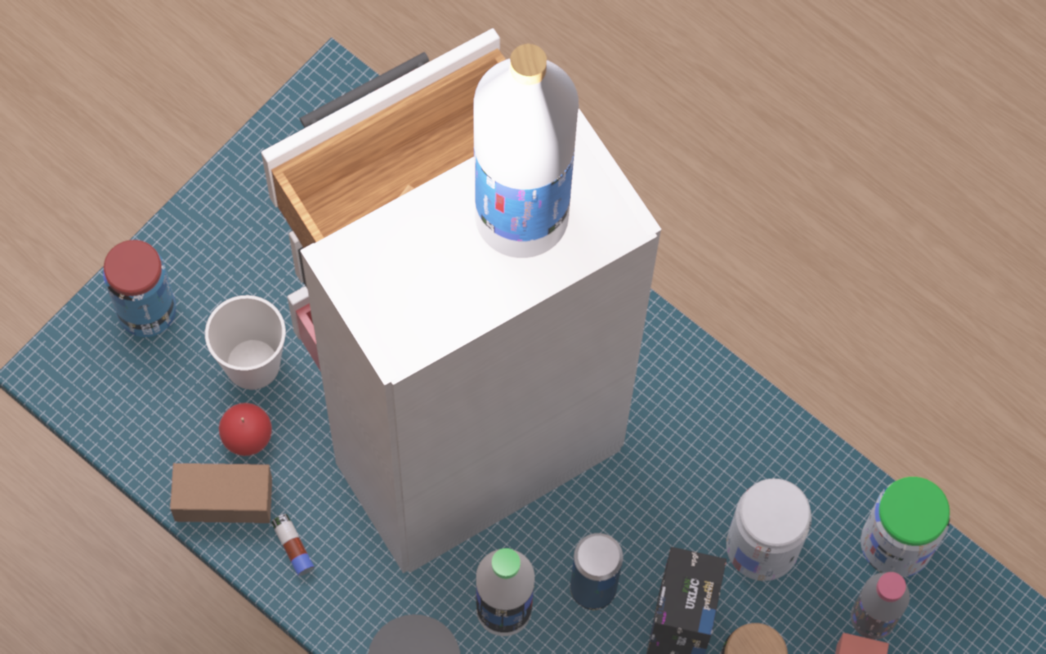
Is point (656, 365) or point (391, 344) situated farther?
point (656, 365)

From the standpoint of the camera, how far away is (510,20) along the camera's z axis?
3.850m

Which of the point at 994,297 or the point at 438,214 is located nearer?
the point at 438,214

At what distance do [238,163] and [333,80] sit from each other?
15.9 cm

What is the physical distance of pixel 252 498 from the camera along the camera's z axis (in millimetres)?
2836

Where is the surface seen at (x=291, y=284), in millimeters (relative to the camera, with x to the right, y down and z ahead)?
(-274, -50, 2984)

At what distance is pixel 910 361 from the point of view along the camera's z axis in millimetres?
3661

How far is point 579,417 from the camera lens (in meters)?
2.704

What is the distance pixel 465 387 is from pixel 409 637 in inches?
20.73

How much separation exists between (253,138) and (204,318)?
239 mm

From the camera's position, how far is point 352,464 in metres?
2.774

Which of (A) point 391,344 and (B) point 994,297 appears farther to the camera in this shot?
(B) point 994,297

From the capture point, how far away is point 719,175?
376.3 cm

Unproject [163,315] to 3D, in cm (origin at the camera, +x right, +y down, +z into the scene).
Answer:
(-41.6, -1.3, 291.8)

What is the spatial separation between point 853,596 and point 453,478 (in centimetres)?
52.2

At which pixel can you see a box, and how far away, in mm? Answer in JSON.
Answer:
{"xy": [221, 493], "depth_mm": 2838}

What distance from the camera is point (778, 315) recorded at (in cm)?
368.4

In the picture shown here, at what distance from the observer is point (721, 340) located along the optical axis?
3.668 m
